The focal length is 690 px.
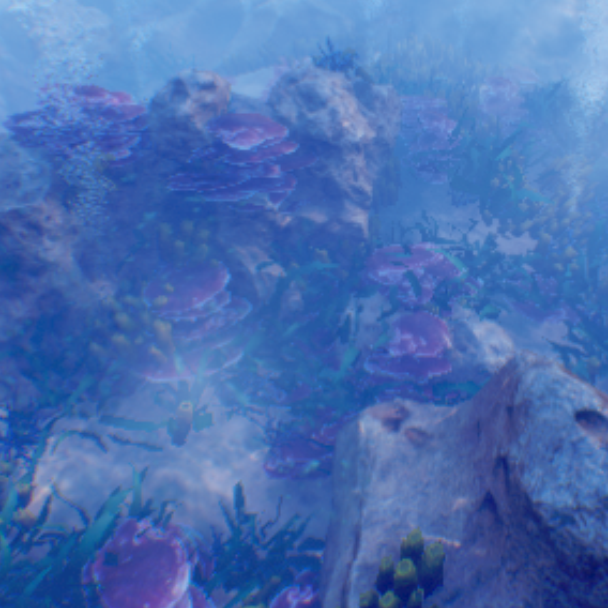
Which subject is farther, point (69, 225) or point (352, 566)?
point (69, 225)

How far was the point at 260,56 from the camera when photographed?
17417 mm

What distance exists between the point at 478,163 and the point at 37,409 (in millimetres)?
6677

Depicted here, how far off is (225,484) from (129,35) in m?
15.1

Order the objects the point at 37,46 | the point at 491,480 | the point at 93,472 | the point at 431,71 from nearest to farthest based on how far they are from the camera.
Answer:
the point at 491,480 → the point at 93,472 → the point at 431,71 → the point at 37,46

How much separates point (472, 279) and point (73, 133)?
5.31m

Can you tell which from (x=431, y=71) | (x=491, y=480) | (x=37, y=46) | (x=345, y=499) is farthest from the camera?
(x=37, y=46)

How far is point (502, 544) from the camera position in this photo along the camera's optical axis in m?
5.63

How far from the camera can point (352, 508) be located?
6.70 meters

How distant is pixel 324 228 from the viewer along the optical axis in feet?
31.5

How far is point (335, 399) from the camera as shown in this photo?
8357 millimetres

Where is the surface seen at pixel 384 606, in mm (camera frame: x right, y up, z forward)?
(649, -2166, 5404)

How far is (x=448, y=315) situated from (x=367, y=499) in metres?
3.24

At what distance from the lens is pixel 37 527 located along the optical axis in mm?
6654

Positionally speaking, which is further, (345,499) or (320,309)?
(320,309)

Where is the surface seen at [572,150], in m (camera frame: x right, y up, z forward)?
(5.21, 2.95, 12.33)

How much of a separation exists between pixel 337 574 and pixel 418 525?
82 cm

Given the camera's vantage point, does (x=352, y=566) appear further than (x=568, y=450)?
Yes

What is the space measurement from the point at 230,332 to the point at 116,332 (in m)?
1.36

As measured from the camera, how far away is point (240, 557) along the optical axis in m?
7.26

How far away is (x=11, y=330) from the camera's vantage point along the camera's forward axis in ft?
26.5

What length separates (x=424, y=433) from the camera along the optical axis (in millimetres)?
6853

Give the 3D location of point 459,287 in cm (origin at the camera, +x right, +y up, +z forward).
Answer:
(217, 23, 931)
